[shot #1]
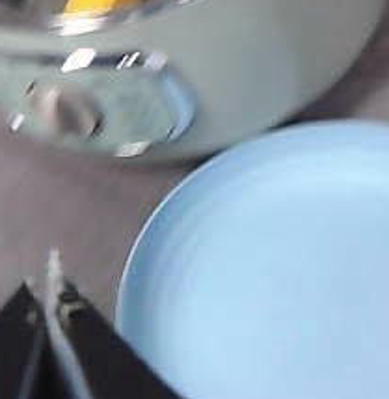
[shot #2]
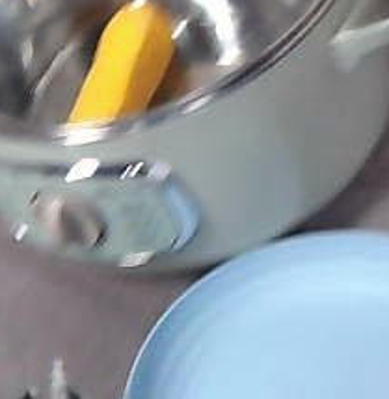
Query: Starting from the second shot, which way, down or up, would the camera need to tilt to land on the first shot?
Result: down
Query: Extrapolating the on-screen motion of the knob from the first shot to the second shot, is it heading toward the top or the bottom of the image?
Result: the bottom
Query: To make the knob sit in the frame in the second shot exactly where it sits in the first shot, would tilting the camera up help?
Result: no
